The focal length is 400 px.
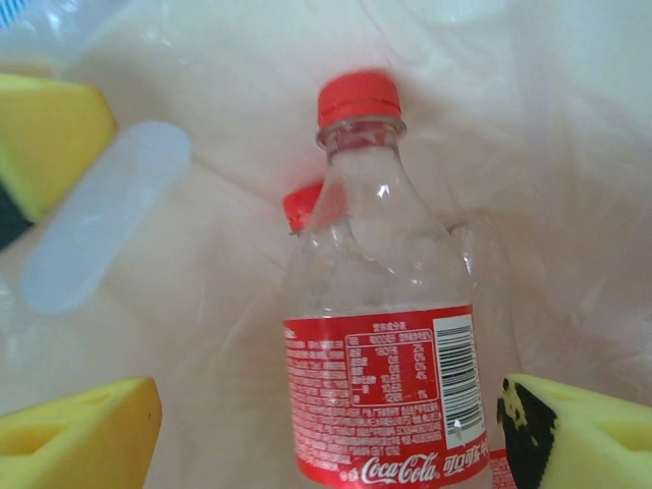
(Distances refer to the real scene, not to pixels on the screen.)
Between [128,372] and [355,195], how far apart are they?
0.125 m

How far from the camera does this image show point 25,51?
0.424 ft

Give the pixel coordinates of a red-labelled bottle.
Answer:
(383, 357)

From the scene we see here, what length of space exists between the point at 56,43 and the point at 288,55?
0.077 meters

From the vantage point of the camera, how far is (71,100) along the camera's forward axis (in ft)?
0.355

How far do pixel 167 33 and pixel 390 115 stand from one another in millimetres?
83

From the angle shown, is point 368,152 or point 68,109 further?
point 368,152

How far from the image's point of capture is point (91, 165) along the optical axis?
0.116m

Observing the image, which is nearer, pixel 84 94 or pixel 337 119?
pixel 84 94

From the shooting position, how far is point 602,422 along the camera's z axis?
67mm

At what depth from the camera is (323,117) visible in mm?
143

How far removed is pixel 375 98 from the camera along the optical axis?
135mm

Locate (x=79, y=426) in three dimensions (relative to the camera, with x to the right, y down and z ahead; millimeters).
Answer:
(-41, 31, 67)

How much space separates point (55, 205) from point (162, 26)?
0.073m

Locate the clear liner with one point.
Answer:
[569, 152]

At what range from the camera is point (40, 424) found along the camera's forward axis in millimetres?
70

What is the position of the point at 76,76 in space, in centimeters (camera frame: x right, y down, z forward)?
(-8.3, -5.8, 13.5)

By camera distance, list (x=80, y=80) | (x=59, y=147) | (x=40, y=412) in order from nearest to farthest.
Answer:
(x=40, y=412), (x=59, y=147), (x=80, y=80)

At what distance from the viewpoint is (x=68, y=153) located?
10.9 cm
